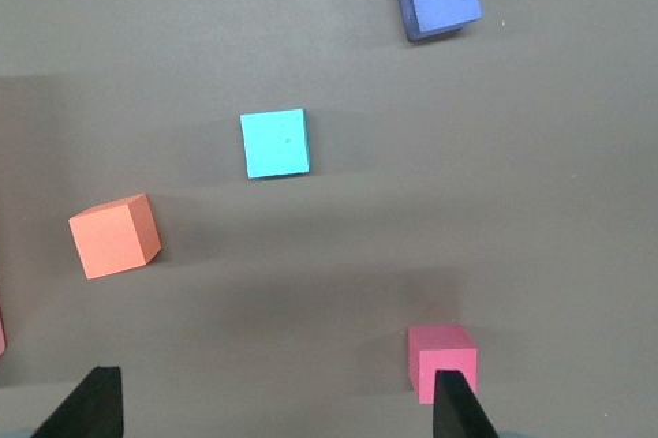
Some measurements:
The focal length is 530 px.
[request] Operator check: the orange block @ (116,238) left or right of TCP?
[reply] Left
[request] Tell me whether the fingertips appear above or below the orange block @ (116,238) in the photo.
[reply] Below
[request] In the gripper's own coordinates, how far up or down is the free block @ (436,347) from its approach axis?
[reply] Down by 139 millimetres
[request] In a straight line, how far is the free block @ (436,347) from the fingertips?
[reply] 412 millimetres
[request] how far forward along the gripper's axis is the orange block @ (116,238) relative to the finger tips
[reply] 338 millimetres
